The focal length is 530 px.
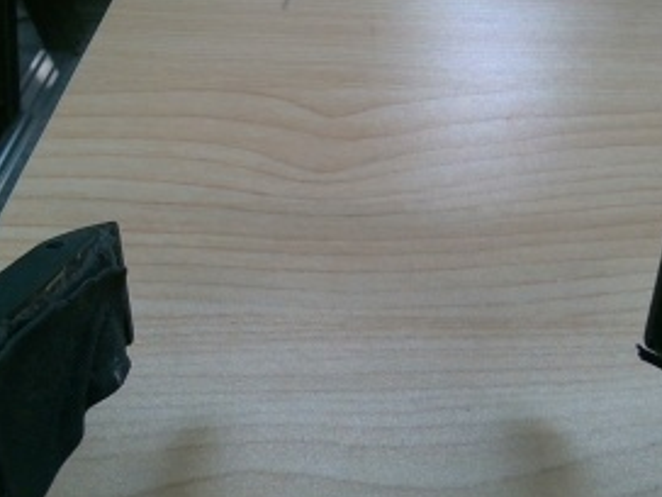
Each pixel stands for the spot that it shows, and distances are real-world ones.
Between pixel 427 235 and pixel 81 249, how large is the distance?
0.091m

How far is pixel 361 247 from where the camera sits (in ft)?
0.460

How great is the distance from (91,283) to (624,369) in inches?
4.45

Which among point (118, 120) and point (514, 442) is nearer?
point (514, 442)

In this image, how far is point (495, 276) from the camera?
0.444ft

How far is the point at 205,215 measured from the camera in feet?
0.479

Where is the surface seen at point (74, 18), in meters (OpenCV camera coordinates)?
(-0.486, -0.436, 0.986)

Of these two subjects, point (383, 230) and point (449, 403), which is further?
point (383, 230)

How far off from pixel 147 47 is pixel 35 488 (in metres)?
0.166

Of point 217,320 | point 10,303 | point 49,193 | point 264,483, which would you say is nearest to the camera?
point 10,303

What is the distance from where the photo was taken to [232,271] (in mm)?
135

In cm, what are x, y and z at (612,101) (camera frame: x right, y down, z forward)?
(9.6, -5.1, 17.8)

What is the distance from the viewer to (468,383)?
0.388 feet

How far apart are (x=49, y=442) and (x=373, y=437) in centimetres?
6.3

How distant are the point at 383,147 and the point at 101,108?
0.093 m

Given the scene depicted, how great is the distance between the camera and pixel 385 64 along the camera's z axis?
0.188 m

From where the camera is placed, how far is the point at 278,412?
0.114 m

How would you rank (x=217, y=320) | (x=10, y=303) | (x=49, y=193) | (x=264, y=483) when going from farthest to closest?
(x=49, y=193) > (x=217, y=320) > (x=264, y=483) > (x=10, y=303)

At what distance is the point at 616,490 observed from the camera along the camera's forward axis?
0.105 meters

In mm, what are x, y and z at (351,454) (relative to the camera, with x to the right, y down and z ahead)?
(4, 42, 109)

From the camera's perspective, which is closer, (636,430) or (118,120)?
(636,430)

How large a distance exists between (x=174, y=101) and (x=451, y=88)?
0.094 m

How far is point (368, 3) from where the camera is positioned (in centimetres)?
21.3
